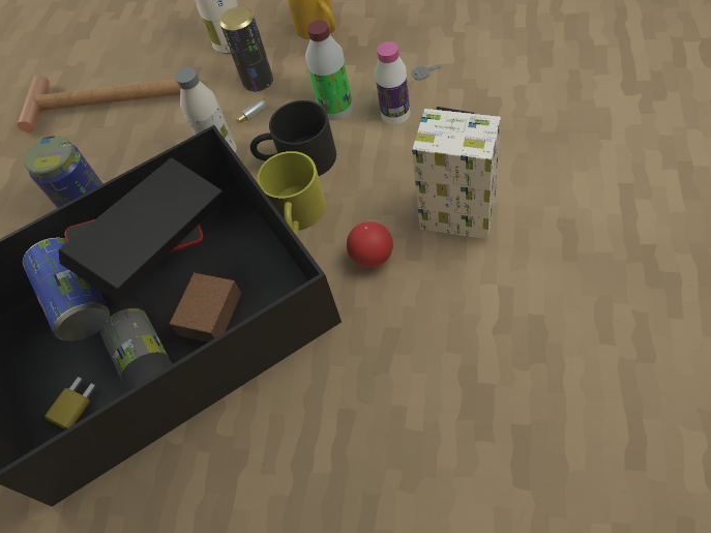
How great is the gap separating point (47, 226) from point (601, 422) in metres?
0.729

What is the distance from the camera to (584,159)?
37.32 inches

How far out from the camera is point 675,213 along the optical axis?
34.65 inches

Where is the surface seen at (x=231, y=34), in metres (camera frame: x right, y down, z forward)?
(-0.188, -0.352, 1.013)

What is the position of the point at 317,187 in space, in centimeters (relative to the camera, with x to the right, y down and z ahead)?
(-5.2, -10.8, 91.6)

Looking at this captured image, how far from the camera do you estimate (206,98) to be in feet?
3.106

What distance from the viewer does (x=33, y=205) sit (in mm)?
1049

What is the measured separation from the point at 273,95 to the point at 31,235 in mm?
437

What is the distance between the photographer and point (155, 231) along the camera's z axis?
80.2 cm

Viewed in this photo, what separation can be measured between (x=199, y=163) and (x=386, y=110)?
11.45 inches

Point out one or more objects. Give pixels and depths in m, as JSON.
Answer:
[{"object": "bottle", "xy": [201, 105], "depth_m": 0.945}, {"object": "can", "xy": [213, 4], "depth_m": 1.087}, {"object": "mug", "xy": [310, 4], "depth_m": 1.105}]

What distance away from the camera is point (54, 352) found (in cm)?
90.0

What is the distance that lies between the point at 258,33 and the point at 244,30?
0.109 ft

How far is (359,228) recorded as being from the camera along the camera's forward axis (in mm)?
872

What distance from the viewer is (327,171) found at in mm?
1003
